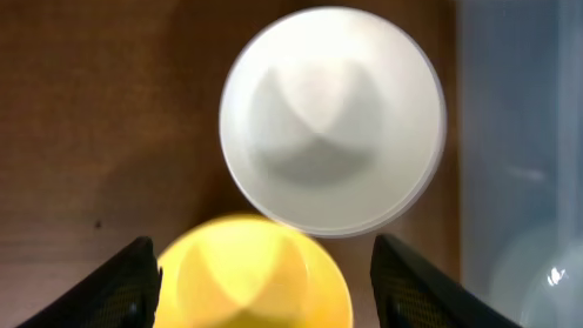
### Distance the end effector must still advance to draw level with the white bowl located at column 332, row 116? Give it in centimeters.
15.1 centimeters.

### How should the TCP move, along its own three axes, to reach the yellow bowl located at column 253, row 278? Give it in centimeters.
Left 1.0 centimeters, down 13.0 centimeters, forward 10.7 centimeters.

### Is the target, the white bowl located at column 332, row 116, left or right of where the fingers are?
Right.

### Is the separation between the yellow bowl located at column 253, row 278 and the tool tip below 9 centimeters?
No.

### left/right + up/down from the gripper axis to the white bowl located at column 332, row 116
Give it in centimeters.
Right 4.1 centimeters, down 3.4 centimeters.

